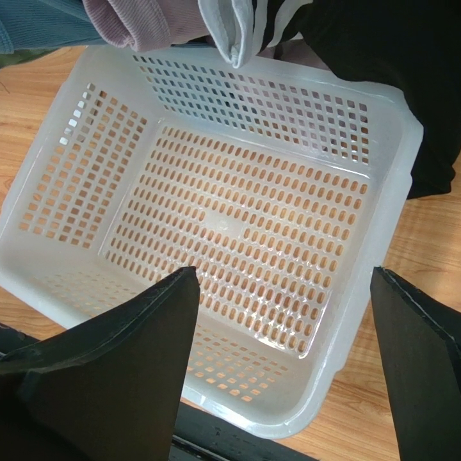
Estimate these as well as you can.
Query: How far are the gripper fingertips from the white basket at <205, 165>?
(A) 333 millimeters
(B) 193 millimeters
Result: A
